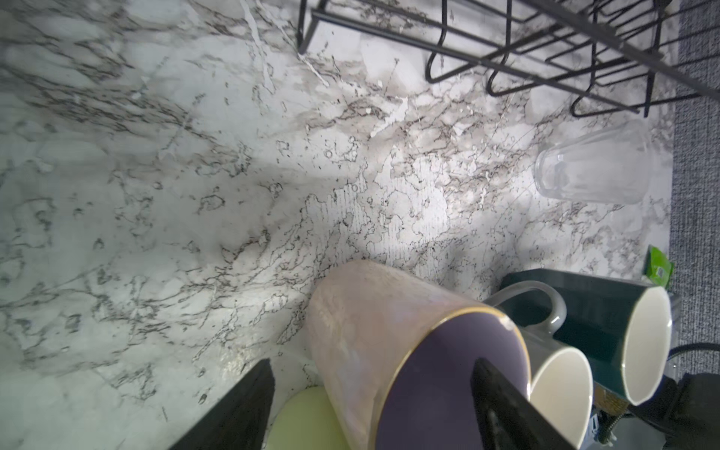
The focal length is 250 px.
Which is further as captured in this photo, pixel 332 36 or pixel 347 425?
pixel 332 36

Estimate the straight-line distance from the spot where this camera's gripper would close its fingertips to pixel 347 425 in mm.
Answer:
24

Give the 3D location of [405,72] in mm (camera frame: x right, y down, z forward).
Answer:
(31, -121, 207)

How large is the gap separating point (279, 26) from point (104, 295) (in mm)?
182

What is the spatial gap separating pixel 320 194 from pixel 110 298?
0.429 ft

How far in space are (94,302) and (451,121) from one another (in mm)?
276

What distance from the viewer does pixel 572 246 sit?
1.097ft

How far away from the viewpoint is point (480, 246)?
25.9 centimetres

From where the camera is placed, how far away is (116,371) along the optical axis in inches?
5.54

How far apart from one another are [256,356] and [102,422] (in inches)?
3.19

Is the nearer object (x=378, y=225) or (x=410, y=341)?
(x=410, y=341)

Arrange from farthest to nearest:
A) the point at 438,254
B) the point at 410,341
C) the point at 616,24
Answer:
the point at 616,24 > the point at 438,254 > the point at 410,341

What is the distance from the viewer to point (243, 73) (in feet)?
0.517

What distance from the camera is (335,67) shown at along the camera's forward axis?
0.182 m

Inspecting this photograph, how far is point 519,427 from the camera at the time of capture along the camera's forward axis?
6.2 cm

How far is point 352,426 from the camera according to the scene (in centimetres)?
9.6

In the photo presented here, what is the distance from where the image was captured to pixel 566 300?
0.679 feet

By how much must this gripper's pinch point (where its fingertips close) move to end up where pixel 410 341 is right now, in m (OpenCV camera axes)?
(0.015, -0.013, -0.005)

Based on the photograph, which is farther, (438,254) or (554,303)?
(438,254)

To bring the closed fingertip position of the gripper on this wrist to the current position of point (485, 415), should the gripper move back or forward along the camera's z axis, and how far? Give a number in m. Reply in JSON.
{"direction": "back", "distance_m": 0.026}

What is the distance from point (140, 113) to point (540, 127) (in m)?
0.360

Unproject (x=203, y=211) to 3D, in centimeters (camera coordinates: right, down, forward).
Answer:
(-10.1, -1.0, 15.3)

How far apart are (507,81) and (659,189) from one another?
0.422 metres

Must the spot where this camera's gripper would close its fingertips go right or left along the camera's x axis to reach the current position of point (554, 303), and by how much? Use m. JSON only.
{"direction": "right", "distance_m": 0.134}

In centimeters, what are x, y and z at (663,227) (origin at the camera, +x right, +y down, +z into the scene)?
(55.0, -0.4, 46.6)

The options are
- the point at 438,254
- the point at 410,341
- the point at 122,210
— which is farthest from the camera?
the point at 438,254

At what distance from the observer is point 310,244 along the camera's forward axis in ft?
0.601
